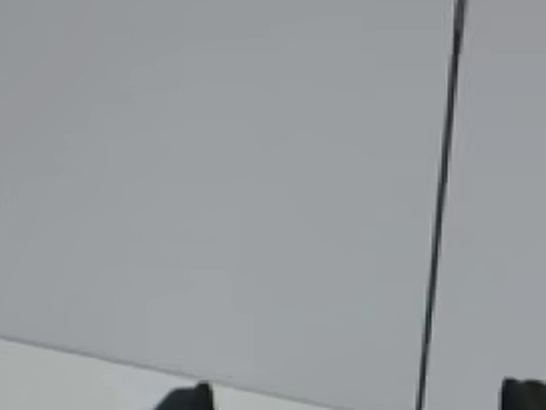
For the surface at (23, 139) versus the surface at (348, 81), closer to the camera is the surface at (348, 81).
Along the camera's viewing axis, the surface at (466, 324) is 489 mm out.
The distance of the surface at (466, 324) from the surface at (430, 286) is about 28 mm.
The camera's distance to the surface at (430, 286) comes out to 484 mm.
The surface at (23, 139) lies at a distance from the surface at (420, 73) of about 210 mm.
